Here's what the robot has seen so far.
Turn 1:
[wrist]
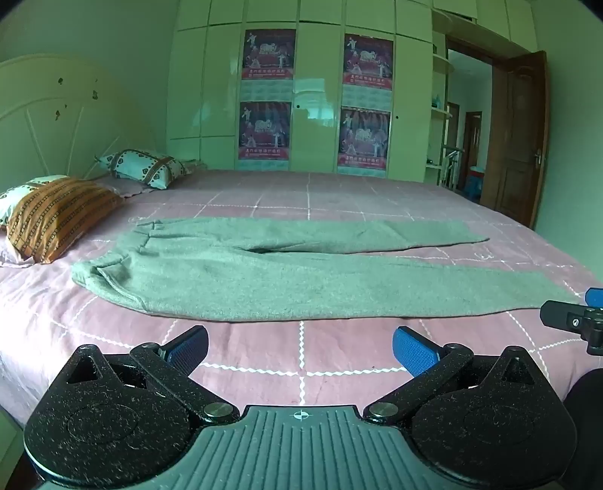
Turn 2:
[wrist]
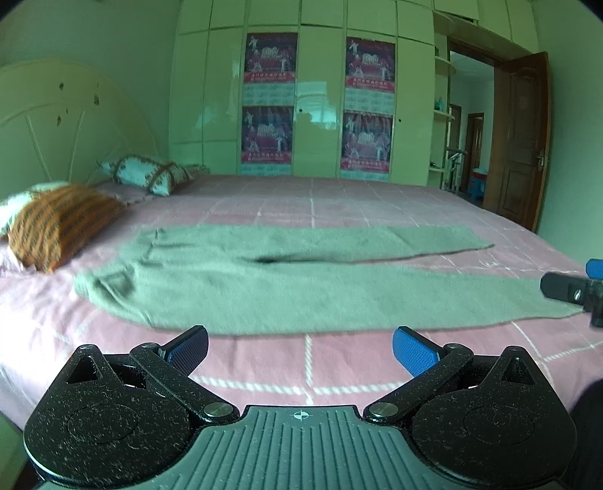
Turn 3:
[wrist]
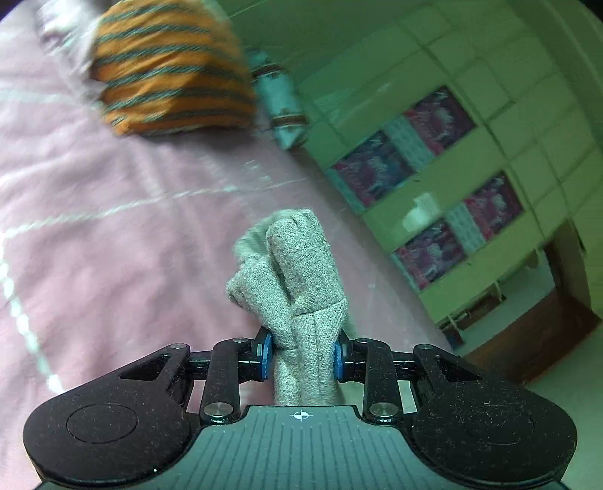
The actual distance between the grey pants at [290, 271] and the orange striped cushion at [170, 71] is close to 25.4 centimeters.
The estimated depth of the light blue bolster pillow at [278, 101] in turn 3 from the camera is 74.5 centimeters.
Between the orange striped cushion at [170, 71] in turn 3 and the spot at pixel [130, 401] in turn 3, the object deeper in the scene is the orange striped cushion at [170, 71] in turn 3.
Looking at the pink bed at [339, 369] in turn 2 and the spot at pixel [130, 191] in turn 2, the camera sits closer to the pink bed at [339, 369] in turn 2.
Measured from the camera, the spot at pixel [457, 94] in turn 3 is 148.3 centimeters away.
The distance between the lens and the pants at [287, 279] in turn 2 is 43.3 centimeters.
